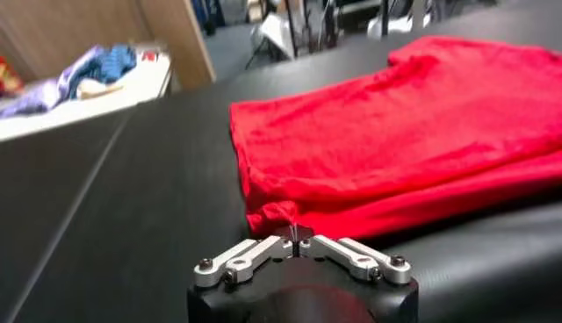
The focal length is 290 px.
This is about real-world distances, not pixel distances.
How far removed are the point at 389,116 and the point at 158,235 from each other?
308 mm

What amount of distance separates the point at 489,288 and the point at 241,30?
18.510ft

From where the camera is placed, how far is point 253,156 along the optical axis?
14.18 inches

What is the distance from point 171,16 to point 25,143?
26.01 inches

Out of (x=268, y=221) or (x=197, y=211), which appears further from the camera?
(x=197, y=211)

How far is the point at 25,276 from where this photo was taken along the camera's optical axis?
11.04 inches

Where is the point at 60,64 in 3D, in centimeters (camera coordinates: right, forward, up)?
(-93.0, 119.9, 41.1)

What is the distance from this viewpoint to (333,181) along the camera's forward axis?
0.897 ft

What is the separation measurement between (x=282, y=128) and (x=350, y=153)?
116 millimetres

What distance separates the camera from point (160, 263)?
26.4 centimetres

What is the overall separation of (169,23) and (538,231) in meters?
1.18

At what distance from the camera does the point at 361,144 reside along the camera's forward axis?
336 millimetres

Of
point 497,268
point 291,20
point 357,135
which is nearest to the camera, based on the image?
point 497,268

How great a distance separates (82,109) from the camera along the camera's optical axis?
69.6cm

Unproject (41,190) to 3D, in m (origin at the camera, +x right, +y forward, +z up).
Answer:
(-0.346, 0.411, -0.041)

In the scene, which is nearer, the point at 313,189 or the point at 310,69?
the point at 313,189

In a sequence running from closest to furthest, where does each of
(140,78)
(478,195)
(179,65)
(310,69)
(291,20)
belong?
1. (478,195)
2. (310,69)
3. (140,78)
4. (179,65)
5. (291,20)

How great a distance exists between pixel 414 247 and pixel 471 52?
40.2cm

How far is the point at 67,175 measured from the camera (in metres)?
0.43

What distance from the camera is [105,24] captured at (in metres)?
1.21

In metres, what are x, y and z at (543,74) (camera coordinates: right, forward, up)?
(0.353, 0.385, 0.119)

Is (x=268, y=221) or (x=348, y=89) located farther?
(x=348, y=89)

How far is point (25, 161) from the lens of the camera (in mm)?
505
